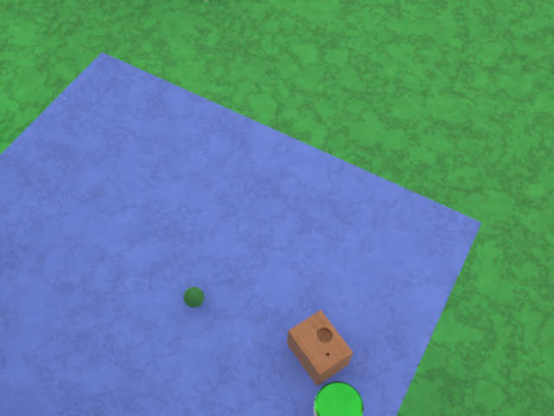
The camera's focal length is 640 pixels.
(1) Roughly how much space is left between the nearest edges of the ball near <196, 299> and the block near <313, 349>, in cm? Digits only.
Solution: 18
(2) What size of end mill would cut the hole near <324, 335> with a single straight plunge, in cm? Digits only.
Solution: 3
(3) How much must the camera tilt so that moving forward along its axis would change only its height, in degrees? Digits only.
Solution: 32
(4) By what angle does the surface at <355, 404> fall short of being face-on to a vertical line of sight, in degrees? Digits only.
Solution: 0
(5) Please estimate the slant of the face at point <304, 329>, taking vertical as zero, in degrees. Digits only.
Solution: 90
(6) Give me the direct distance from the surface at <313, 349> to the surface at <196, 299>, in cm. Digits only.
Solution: 24
